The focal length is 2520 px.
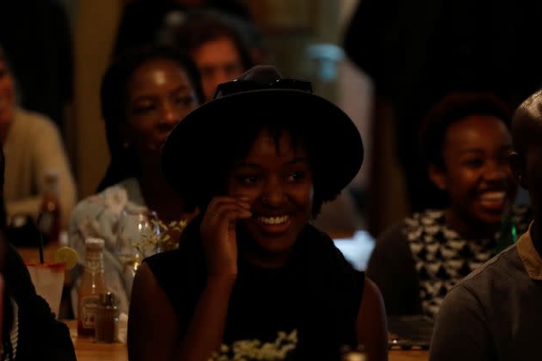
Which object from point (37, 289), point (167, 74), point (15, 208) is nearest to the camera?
point (37, 289)

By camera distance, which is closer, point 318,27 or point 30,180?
point 30,180

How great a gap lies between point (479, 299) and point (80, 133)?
9.93m

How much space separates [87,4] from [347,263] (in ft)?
31.6

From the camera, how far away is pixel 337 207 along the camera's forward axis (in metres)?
12.3

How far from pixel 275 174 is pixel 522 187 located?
28.9 inches

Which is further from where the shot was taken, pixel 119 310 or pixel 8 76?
pixel 8 76

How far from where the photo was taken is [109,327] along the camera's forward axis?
6.76 m

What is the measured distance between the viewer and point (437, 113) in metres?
8.91

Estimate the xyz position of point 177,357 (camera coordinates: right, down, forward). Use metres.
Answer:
(-0.20, 0.38, 5.40)

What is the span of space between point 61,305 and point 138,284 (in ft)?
5.78

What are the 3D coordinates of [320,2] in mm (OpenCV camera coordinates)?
(333, -1198, 16935)

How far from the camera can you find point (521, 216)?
789 centimetres

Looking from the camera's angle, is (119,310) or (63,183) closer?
(119,310)

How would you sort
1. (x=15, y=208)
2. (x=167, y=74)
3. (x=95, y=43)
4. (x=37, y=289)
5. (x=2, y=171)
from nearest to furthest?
(x=2, y=171), (x=37, y=289), (x=167, y=74), (x=15, y=208), (x=95, y=43)

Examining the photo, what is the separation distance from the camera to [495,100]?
881cm

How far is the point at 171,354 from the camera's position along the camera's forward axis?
5552 millimetres

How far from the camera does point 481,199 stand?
8318mm

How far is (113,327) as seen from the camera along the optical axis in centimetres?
678

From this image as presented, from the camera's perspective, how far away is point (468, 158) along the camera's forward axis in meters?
8.54

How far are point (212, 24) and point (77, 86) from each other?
449cm

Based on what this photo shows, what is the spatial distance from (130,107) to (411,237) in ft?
3.36

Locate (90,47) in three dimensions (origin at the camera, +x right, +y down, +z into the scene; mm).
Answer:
(-1108, -815, 15437)
